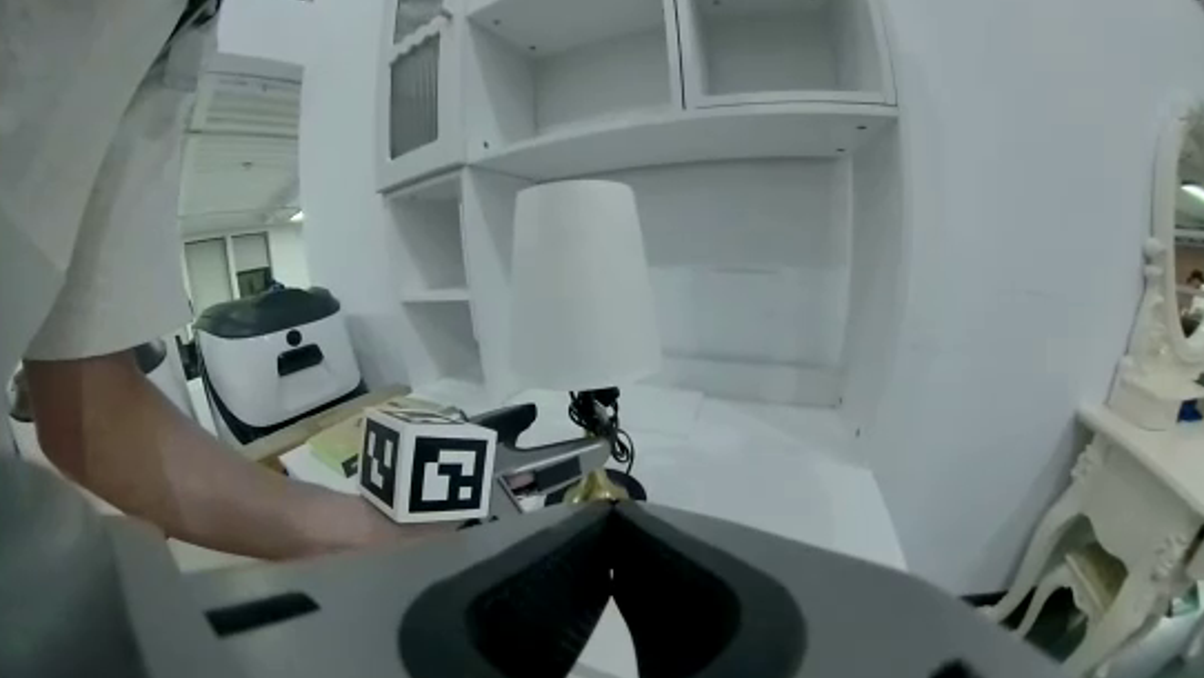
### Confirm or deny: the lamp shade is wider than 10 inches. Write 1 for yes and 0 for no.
0

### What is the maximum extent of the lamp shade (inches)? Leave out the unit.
6.9

